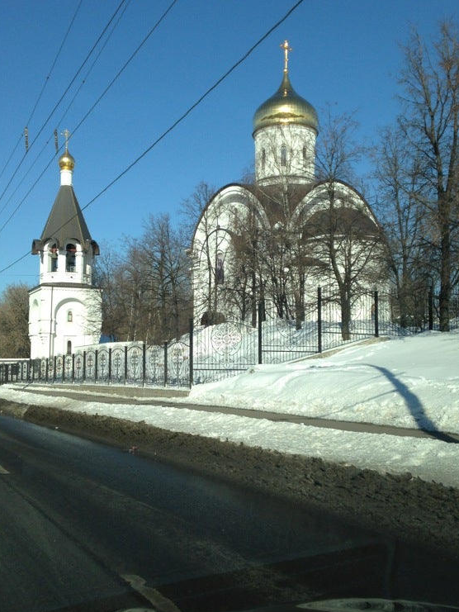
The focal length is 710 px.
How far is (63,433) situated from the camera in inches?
683

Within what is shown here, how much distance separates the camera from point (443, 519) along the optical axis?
7.00 meters

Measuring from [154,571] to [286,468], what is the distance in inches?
194

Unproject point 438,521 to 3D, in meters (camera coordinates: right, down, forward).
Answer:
(2.03, 2.09, 6.93)

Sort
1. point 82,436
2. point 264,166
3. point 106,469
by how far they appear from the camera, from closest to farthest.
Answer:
point 106,469 → point 82,436 → point 264,166

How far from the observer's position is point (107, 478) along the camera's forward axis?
9.97 metres

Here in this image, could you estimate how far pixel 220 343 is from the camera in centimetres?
2716

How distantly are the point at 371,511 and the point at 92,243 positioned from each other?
62929 mm

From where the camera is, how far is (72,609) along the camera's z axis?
178 inches

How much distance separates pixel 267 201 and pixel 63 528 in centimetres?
3312

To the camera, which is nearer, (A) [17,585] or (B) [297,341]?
(A) [17,585]

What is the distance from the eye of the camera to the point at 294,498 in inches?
331

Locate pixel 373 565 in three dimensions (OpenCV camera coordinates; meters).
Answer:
(1.14, 2.06, 5.65)

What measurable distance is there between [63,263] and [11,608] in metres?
63.6

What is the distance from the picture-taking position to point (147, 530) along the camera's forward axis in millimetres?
6860

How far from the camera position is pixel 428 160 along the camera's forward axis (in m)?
29.3

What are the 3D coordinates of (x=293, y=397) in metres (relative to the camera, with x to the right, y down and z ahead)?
(1.64, 2.35, 18.26)

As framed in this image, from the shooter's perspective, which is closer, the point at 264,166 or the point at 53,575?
the point at 53,575

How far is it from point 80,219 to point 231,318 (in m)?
31.3

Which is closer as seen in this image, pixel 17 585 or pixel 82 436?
pixel 17 585

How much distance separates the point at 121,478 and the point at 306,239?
973 inches

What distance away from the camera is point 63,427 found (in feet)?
63.0

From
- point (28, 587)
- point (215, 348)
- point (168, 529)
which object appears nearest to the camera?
point (28, 587)
